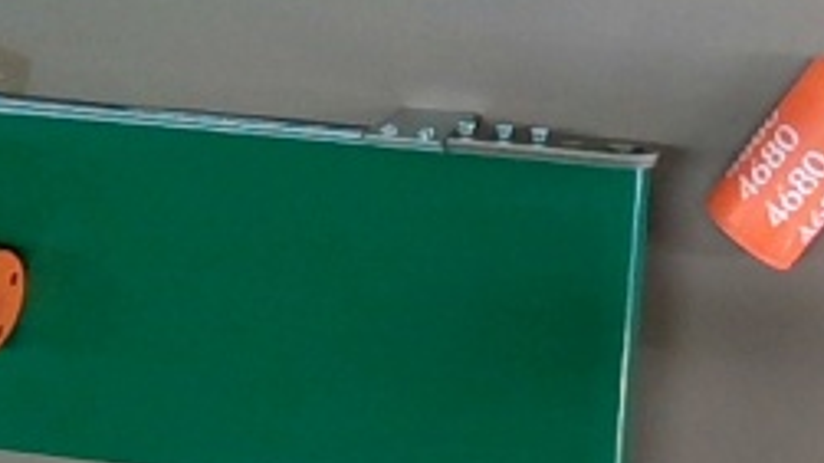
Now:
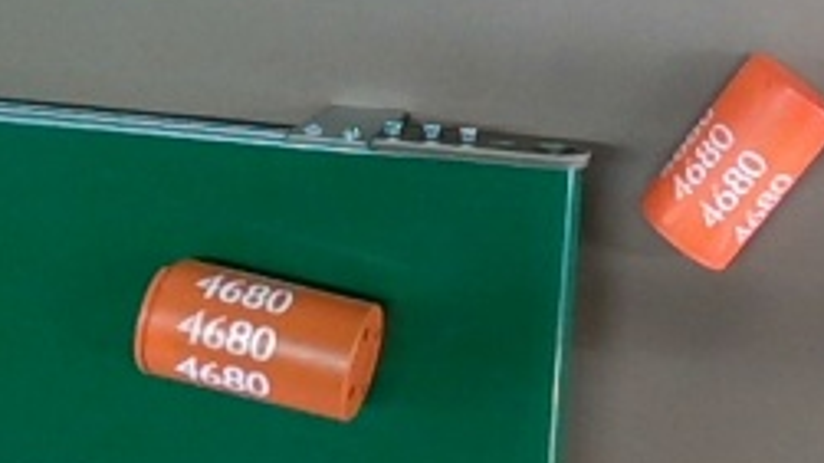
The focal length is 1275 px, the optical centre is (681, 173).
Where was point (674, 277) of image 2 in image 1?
[739, 277]
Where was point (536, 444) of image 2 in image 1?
[603, 440]
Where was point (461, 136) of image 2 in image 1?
[532, 136]
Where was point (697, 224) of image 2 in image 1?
[762, 225]
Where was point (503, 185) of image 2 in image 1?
[574, 184]
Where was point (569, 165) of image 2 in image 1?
[638, 165]
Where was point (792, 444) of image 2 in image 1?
out of view
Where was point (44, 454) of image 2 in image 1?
[128, 444]
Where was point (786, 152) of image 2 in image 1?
out of view
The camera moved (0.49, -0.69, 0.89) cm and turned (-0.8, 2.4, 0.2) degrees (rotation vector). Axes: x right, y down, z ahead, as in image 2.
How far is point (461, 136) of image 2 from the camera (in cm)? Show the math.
Match in image 1: (532, 136)
Lens distortion: small
Without the rotation = (532, 136) rotated by (0.8, -2.4, -0.2) degrees = (477, 119)
Parallax in y = 119 − 136 = -17 px
Pixels from centre = 119 − 173 = -54 px
Depth = (focal length × move down − pixels from centre × move ahead) / parallax = (1275 × (-0.69) − (-54) × 0.89) / (-17) = (-879.75 − (-48.06)) / (-17) = -831.69 / (-17) = 48.9 cm
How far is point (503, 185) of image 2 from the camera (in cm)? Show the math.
Match in image 1: (574, 184)
Lens distortion: small
Without the rotation = (574, 184) rotated by (0.8, -2.4, -0.2) degrees = (520, 167)
Parallax in y = 167 − 185 = -18 px
Pixels from centre = 167 − 173 = -6 px
Depth = (focal length × move down − pixels from centre × move ahead) / parallax = (1275 × (-0.69) − (-6) × 0.89) / (-18) = (-879.75 − (-5.34)) / (-18) = -874.41 / (-18) = 48.6 cm
